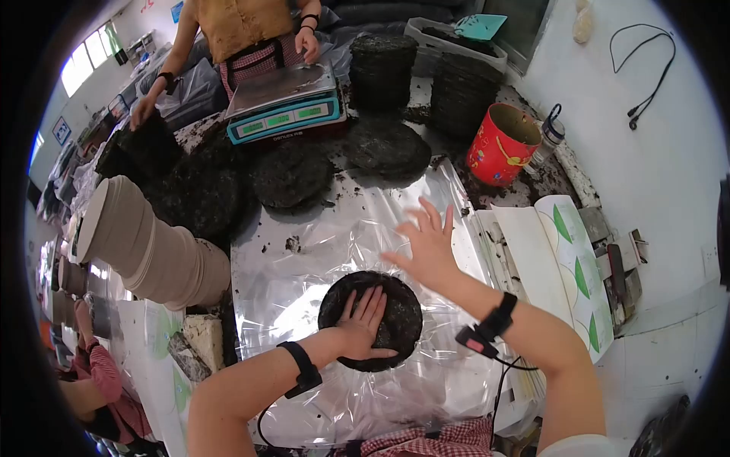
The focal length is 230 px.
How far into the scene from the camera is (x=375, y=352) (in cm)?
37.2

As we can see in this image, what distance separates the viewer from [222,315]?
44.0 centimetres

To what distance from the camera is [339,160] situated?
62.7 cm

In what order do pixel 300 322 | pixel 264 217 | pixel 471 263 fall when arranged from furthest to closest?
pixel 264 217 > pixel 471 263 > pixel 300 322

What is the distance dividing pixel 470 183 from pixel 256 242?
23.17 inches

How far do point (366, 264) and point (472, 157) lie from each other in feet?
1.442

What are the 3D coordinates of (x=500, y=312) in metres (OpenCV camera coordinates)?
(0.155, 0.104, 0.263)

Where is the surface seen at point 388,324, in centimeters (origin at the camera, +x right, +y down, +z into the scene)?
(1.4, 17.6, 42.0)

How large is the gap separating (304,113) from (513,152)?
0.554 m

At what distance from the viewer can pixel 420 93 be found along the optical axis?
2.610ft

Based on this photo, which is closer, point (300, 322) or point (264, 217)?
point (300, 322)

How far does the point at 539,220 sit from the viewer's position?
21.88 inches

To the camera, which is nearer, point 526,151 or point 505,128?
point 526,151

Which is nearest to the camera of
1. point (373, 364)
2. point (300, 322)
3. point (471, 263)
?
point (373, 364)

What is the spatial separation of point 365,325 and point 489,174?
1.632ft

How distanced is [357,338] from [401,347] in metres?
0.081

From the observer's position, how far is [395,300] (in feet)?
1.390

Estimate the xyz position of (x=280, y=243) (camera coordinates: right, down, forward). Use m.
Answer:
(-0.238, 0.026, 0.515)

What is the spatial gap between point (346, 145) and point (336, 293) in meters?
0.396

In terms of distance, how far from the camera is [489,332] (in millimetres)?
277

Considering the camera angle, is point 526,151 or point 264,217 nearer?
point 526,151

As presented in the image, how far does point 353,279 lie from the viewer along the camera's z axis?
0.399m

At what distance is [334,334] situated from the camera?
33.2cm
